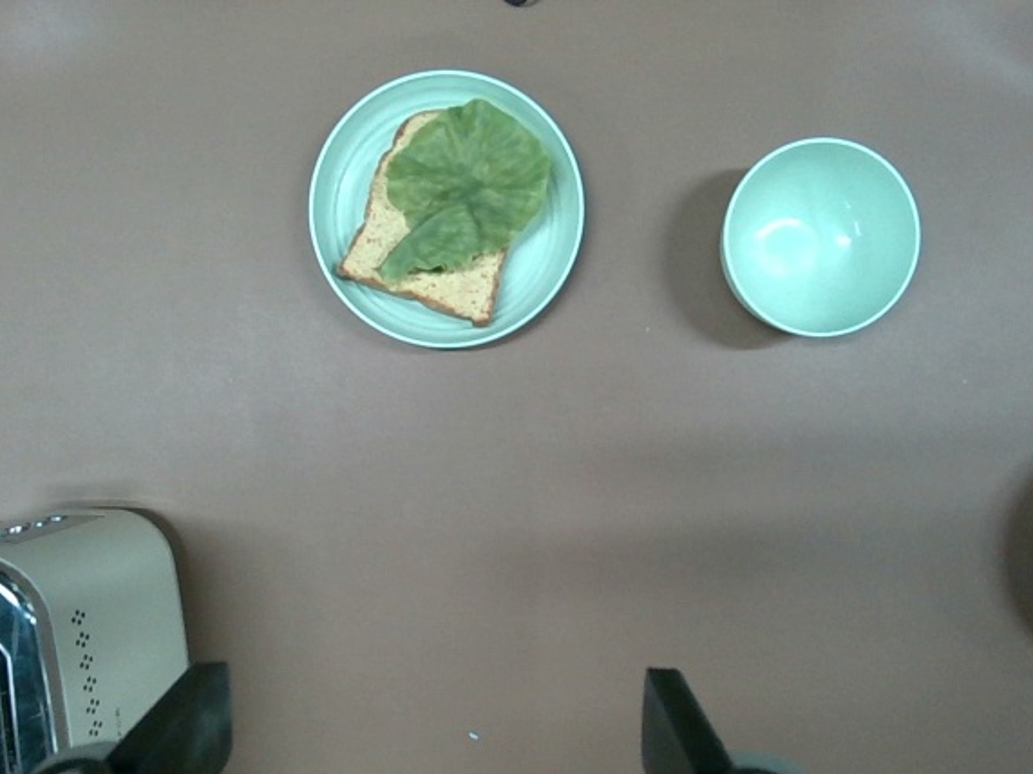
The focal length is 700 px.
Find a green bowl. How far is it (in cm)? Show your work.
Pixel: (818, 235)
Edge pixels: (820, 138), (820, 337)
Apparent size = 337 - 138 = 199 px
Real size: about 13.3 cm
Depth = focal length * real size / apparent size = 700 * 13.3 / 199 = 46.8 cm
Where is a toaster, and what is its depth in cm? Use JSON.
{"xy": [22, 632], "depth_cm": 36.7}
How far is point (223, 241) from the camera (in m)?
0.531
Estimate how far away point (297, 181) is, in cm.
52.8
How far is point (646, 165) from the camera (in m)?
0.526
